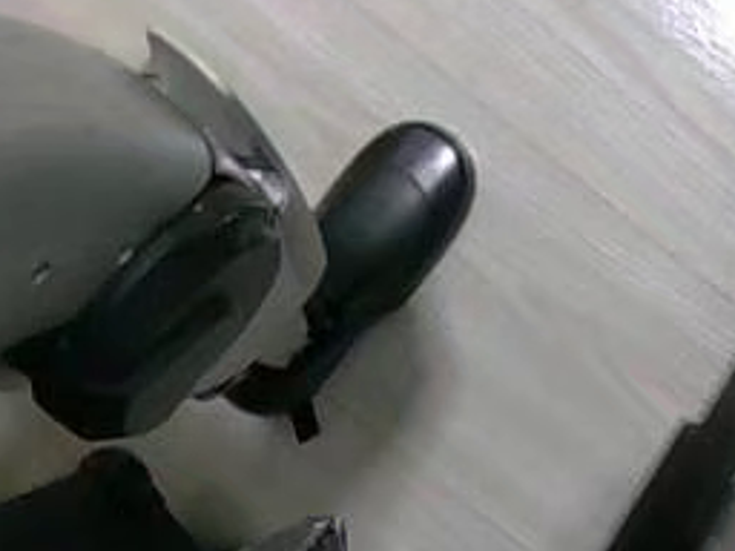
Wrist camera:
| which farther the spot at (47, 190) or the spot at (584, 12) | the spot at (584, 12) |
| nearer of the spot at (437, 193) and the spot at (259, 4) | the spot at (437, 193) |
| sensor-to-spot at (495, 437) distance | 64.3 cm |
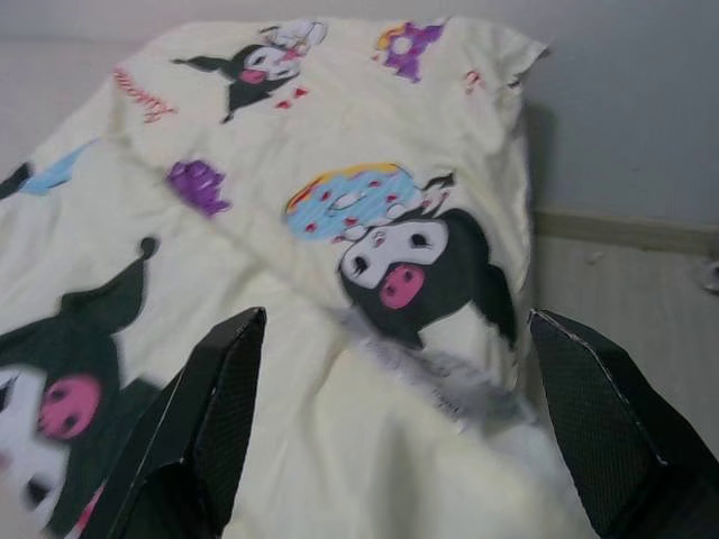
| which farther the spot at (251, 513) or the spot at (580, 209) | the spot at (580, 209) |
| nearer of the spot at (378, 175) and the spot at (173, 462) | the spot at (173, 462) |
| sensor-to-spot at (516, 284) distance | 38.8 cm |
